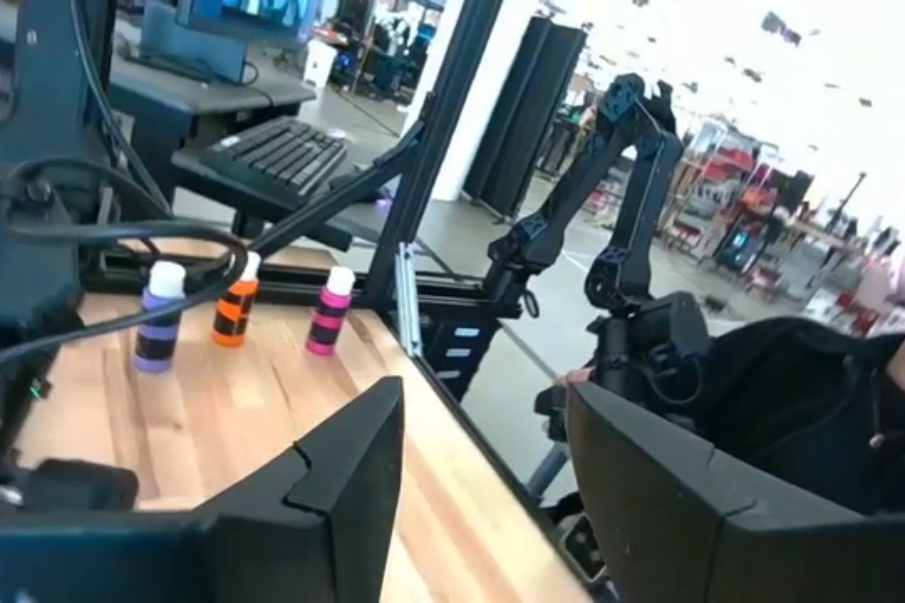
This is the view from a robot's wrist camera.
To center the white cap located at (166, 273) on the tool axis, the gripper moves 24.2 cm left and 7.6 cm down.
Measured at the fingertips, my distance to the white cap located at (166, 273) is 42.8 cm.
